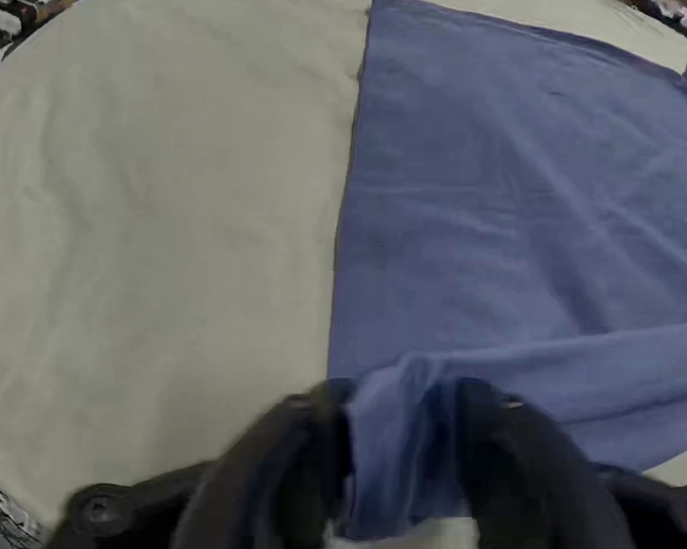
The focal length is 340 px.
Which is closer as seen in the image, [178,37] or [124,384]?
[124,384]

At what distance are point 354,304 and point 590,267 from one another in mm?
120

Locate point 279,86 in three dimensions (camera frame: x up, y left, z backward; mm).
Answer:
(129, 49, -209)

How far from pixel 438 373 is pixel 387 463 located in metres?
0.04

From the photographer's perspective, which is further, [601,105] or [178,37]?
[178,37]

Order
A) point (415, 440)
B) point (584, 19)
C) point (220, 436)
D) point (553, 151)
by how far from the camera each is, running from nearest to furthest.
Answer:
point (415, 440), point (220, 436), point (553, 151), point (584, 19)

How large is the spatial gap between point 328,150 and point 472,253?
96 millimetres

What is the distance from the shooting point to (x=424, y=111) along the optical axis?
7.61 inches

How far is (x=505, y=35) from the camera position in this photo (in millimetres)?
253

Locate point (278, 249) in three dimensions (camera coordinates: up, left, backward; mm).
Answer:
(11, 30, -153)

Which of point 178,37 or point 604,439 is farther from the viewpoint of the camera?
point 178,37

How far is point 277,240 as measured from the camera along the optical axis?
15.5 centimetres

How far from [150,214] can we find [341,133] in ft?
0.39

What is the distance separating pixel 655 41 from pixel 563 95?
1.892 ft

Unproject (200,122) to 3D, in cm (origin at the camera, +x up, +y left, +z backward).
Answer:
(9.4, 9.6, -19.3)

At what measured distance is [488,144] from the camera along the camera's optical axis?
0.591 feet

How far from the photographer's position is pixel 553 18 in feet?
1.08

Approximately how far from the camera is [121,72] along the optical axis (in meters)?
0.23

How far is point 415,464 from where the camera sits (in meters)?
0.09

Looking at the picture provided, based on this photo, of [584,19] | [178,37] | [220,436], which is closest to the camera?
[220,436]

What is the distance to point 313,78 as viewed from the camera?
212 millimetres

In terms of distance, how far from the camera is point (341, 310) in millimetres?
138
